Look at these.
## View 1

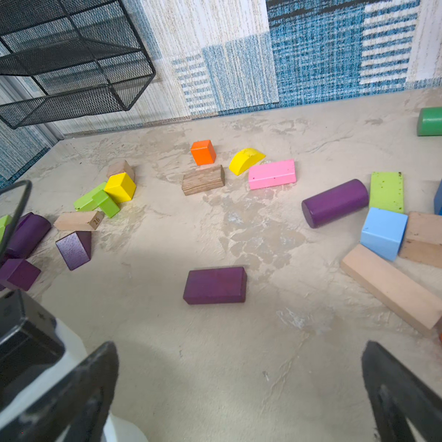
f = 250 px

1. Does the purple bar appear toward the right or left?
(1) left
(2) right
1
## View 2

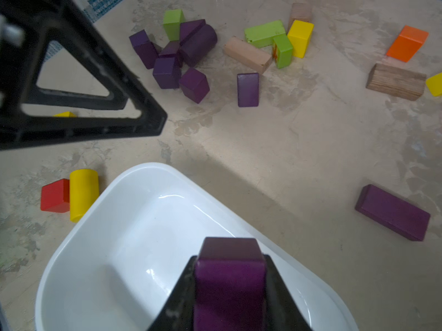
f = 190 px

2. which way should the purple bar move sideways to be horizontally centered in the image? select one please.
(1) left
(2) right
1
